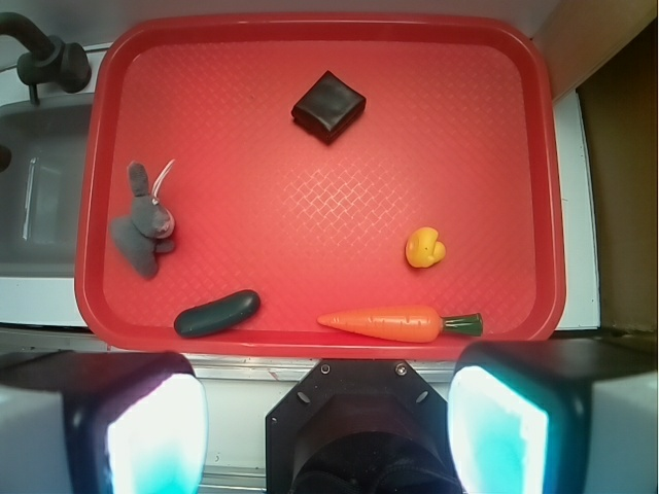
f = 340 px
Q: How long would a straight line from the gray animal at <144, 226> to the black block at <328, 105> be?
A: 184 millimetres.
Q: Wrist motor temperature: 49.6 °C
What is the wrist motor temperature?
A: 49.6 °C
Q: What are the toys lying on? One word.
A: Tray
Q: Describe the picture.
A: A gripper is above a red tray holding a grey plush rabbit, a dark square object, a dark green rounded object, a carrot and a small yellow duck, with a grey sink at the left.
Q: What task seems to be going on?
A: The gripper seems to be about to pick up or move one of the toys.
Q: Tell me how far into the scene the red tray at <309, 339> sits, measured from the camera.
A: 282 millimetres.
